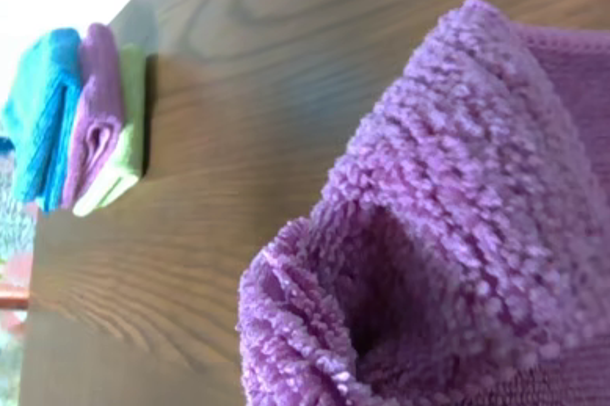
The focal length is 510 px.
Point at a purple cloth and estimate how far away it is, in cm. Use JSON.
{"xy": [98, 126], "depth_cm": 42.9}
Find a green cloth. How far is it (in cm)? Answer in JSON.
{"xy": [118, 174], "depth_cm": 44.8}
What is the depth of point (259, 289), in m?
0.087
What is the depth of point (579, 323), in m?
0.083
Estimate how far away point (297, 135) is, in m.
0.275
